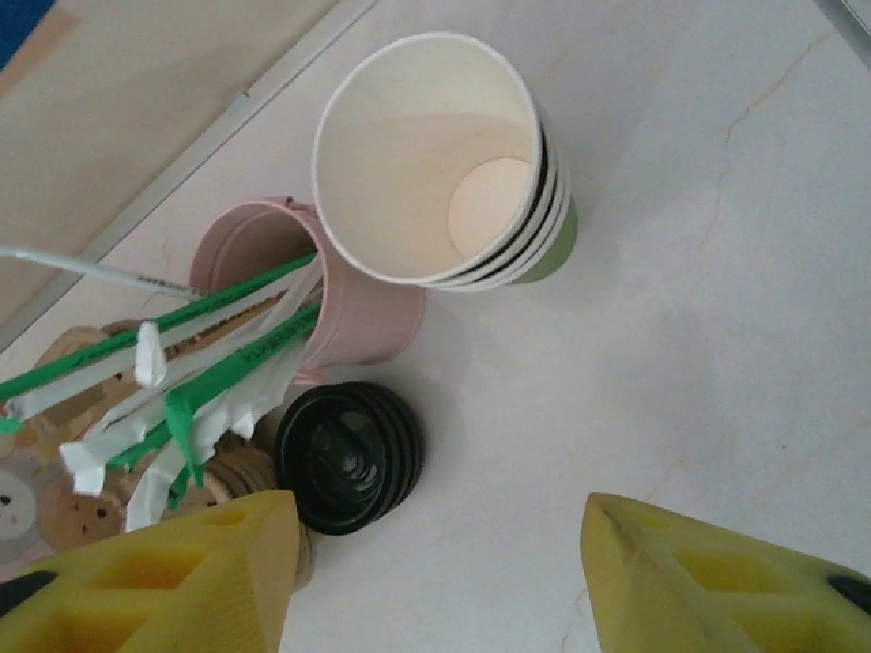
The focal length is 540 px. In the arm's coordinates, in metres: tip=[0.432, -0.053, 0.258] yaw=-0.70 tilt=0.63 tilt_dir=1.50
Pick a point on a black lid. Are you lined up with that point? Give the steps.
Black lid: pixel (347, 456)
Spot straight below the gripper: (600, 394)
Gap right in the picture: about -0.158 m
Gap up in the picture: about -0.045 m
Picture right, in the arm's axes = (cos(yaw), sin(yaw)) = (cos(-0.70), sin(-0.70)) = (0.765, -0.644)
Picture up, in the arm's axes = (-sin(yaw), cos(yaw)) = (0.644, 0.765)
Move = gap right * picture right + gap up * picture up = -0.158 * (0.765, -0.644) + (-0.045) * (0.644, 0.765) = (-0.150, 0.067) m
Target = tip + move = (0.432, -0.053) + (-0.150, 0.067) = (0.282, 0.014) m
Distance to move = sqrt((-0.150)^2 + 0.067^2) = 0.164 m
Lined up (within 0.02 m)? 0.164 >= 0.02, so no
